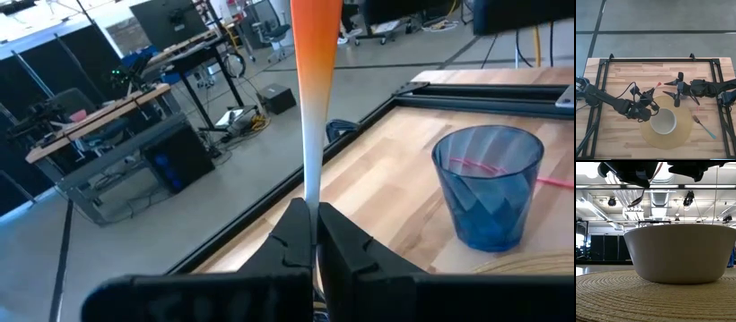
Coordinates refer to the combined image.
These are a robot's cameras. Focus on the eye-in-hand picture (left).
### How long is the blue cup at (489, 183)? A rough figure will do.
13cm

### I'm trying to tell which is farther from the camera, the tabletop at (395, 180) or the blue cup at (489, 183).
the tabletop

